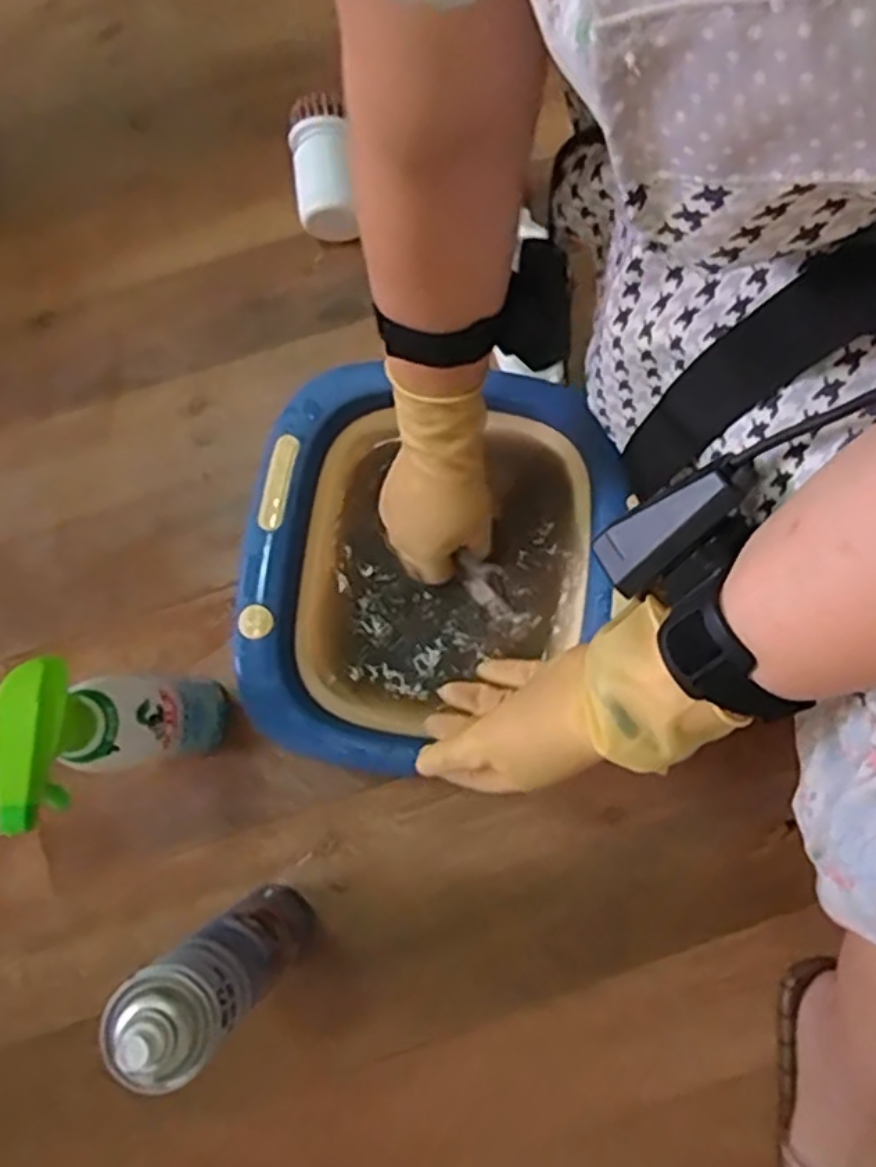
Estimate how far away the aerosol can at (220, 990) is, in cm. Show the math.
Endpoints: (111, 1077), (298, 891)
True size ≈ 17.3 cm
Size in the image = √((298 − 111)² + (1077 − 891)²) = 264 px
Focal length ≈ 800 px
Depth = focal length × true size / size in the image = 800 × 17.3 / 264 = 52.4 cm
